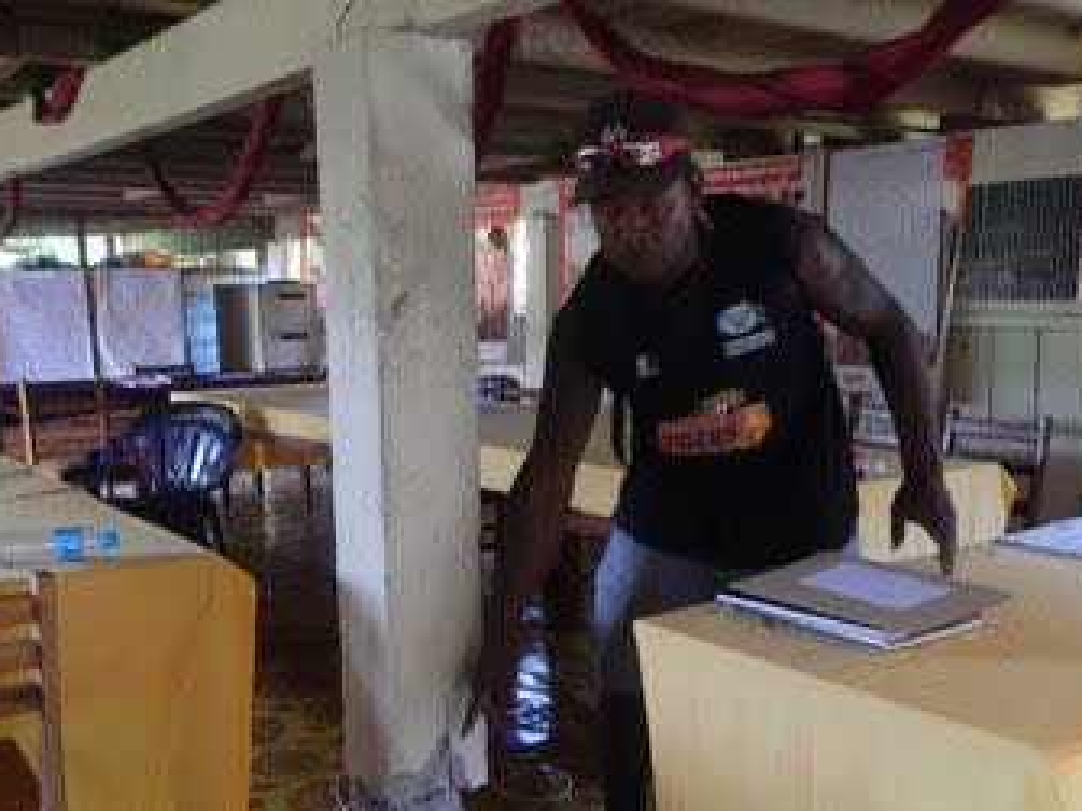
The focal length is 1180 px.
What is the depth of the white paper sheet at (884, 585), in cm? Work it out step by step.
Endpoints: (800, 580), (949, 593)
Actual span ≈ 23.2 cm
Span in pixels = √((949 − 800)² + (593 − 580)²) = 150 px
Distance from the camera = focal length × actual span / span in pixels = 1180 × 23.2 / 150 = 182.5 cm
